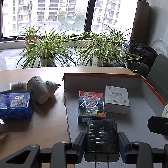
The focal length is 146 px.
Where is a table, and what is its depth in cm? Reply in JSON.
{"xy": [40, 125], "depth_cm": 27.8}
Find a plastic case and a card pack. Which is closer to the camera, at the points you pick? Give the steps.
Plastic case: at (12, 105), depth ≈ 26.1 cm
Card pack: at (90, 103), depth ≈ 32.6 cm
Depths: 26.1 < 32.6
Closer to the camera: plastic case
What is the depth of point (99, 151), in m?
0.12
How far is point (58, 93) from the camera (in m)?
0.37
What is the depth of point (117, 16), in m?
1.73
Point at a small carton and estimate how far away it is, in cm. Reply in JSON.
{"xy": [116, 99], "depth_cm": 34.3}
